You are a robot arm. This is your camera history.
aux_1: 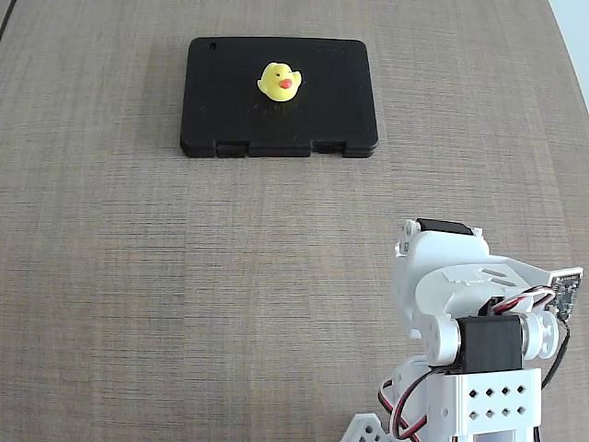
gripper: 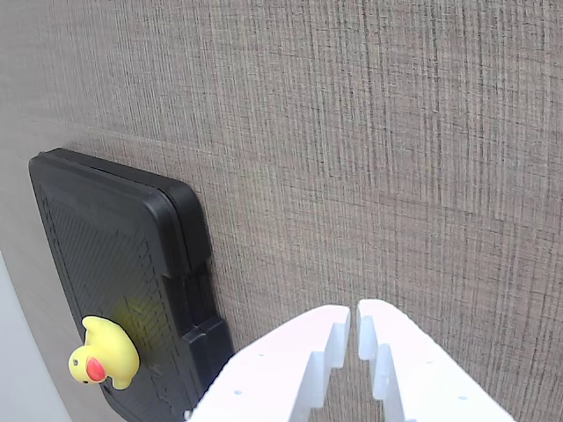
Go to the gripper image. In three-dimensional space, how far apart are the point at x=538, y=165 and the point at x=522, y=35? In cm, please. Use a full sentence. The distance of the point at x=538, y=165 from the point at x=522, y=35 is about 3.0 cm.
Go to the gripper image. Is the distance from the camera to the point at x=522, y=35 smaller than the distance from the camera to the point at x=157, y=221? yes
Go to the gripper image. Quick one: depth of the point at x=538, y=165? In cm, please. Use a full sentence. The photo places the point at x=538, y=165 at a depth of 9.8 cm.
